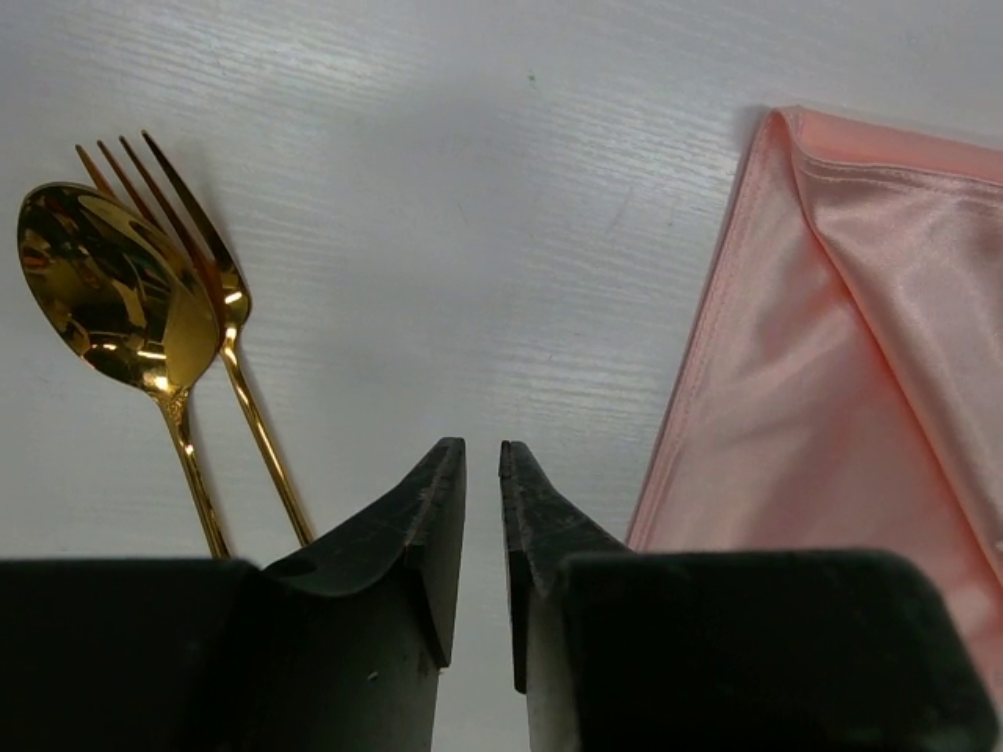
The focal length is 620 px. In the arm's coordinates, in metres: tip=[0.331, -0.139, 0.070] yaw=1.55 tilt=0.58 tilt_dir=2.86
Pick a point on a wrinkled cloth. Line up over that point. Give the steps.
Wrinkled cloth: pixel (834, 419)
Spot straight below the gripper: (459, 378)
Offset right in the picture ~ 0.143 m
Offset up in the picture ~ -0.025 m
Picture right, in the arm's axes = (cos(yaw), sin(yaw)) = (cos(1.55), sin(1.55)) = (0.021, 1.000)
Picture up, in the arm's axes = (-sin(yaw), cos(yaw)) = (-1.000, 0.021)
Move = offset right * picture right + offset up * picture up = 0.143 * (0.021, 1.000) + (-0.025) * (-1.000, 0.021) = (0.028, 0.142) m
Target = tip + move = (0.331, -0.139) + (0.028, 0.142) = (0.359, 0.003) m
Distance to move = sqrt(0.028**2 + 0.142**2) = 0.145 m
Already lined up (within 0.02 m)? 0.145 >= 0.02, so no
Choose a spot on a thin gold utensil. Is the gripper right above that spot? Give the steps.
Thin gold utensil: pixel (224, 281)
Spot straight below the gripper: (459, 378)
Offset right in the picture ~ -0.067 m
Offset up in the picture ~ 0.037 m
Picture right, in the arm's axes = (cos(yaw), sin(yaw)) = (cos(1.55), sin(1.55)) = (0.021, 1.000)
Picture up, in the arm's axes = (-sin(yaw), cos(yaw)) = (-1.000, 0.021)
Move = offset right * picture right + offset up * picture up = -0.067 * (0.021, 1.000) + 0.037 * (-1.000, 0.021) = (-0.038, -0.066) m
Target = tip + move = (0.331, -0.139) + (-0.038, -0.066) = (0.293, -0.205) m
Distance to move = sqrt((-0.038)**2 + (-0.066)**2) = 0.076 m
Lined up (within 0.02 m)? 0.076 >= 0.02, so no
